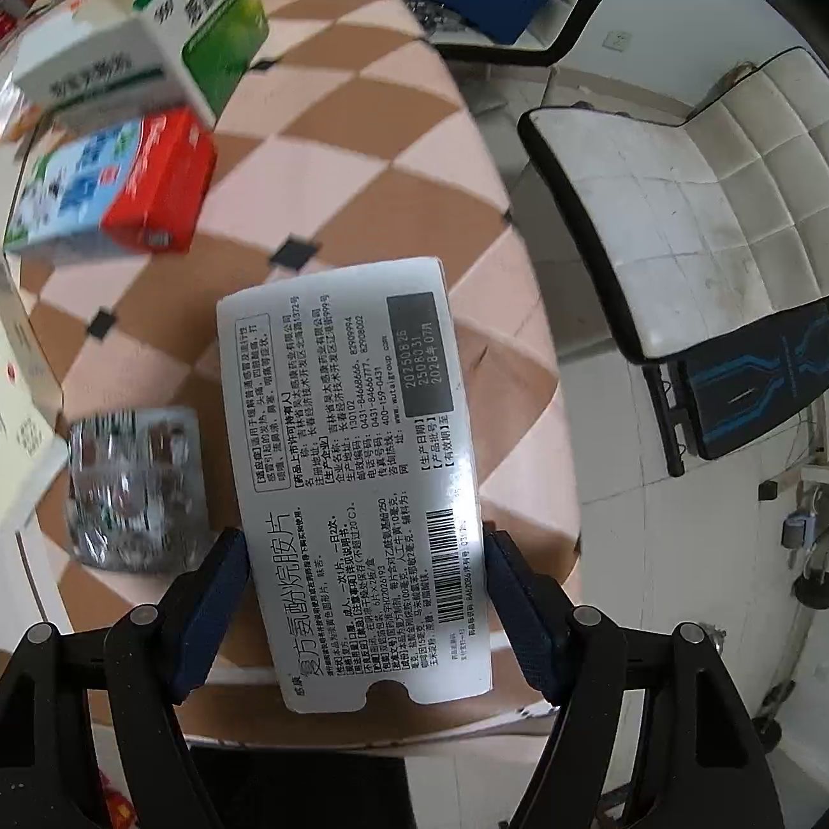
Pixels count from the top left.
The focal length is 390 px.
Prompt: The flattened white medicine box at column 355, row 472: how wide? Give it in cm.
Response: roughly 6.8cm

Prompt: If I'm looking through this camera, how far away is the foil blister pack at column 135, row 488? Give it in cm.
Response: roughly 11.3cm

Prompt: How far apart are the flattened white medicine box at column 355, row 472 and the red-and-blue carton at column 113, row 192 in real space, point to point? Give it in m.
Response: roughly 0.121m

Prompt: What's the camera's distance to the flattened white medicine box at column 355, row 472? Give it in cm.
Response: roughly 10.6cm

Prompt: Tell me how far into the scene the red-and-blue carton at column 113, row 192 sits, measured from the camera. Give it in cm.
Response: roughly 9.0cm

